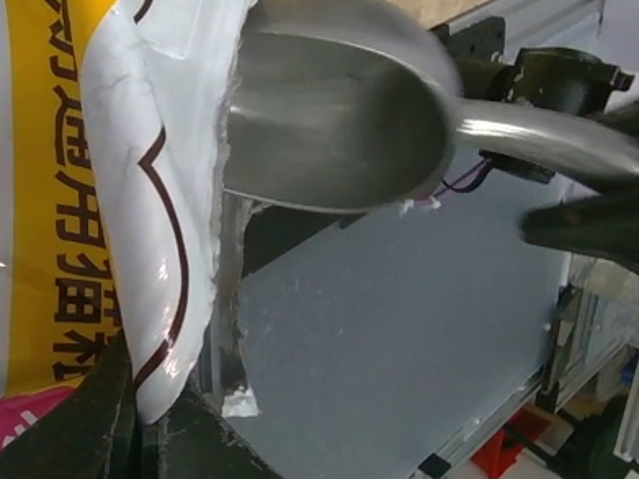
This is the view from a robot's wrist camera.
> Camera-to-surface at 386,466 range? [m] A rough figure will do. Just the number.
0.80
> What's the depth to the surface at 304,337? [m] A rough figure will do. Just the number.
0.59
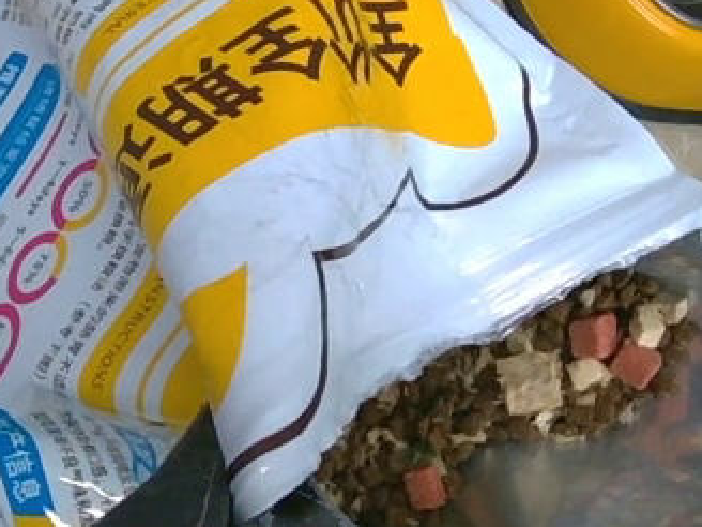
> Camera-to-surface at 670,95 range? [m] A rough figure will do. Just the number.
0.47
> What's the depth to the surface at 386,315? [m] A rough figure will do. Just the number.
0.13
